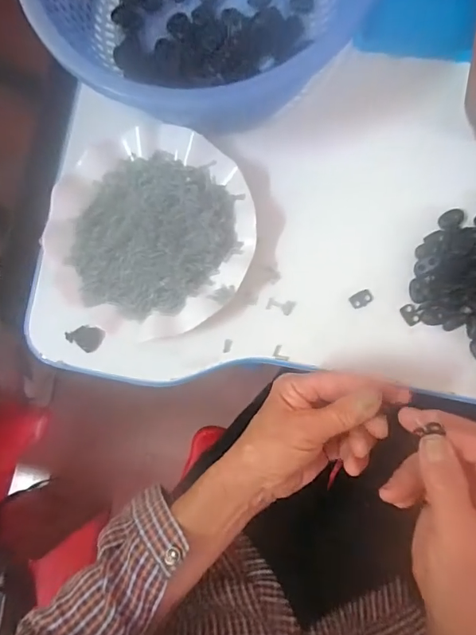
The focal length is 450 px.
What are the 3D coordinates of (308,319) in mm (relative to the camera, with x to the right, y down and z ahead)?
(63, 2, 403)

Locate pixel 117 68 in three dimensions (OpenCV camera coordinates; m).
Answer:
(-0.115, -0.236, 0.440)

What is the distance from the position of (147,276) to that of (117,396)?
0.81m

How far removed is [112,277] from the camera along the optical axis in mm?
388

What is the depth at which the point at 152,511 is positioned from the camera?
348 mm

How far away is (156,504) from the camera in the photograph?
35.2 cm

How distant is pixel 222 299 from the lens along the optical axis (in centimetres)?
38.8

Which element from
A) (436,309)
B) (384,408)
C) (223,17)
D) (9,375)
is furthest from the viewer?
(9,375)

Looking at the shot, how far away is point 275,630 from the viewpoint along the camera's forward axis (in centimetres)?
35.9

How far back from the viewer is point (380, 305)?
1.303 ft

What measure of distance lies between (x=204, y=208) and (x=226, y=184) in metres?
0.04

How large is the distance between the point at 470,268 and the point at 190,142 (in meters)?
0.26

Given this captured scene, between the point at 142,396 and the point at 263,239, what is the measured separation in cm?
81.7

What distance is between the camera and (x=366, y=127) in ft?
1.38

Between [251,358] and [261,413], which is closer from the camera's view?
[261,413]

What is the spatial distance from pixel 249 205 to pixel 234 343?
0.12m

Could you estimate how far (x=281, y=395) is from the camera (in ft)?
1.10

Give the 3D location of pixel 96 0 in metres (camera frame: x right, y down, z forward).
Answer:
(-0.133, -0.298, 0.438)

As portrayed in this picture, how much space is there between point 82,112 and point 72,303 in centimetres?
18.7

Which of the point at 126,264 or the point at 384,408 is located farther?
the point at 126,264

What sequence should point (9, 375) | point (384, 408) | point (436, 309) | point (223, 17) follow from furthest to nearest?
point (9, 375) → point (223, 17) → point (436, 309) → point (384, 408)

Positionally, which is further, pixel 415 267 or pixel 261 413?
pixel 415 267

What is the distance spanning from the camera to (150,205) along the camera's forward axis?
0.39 m
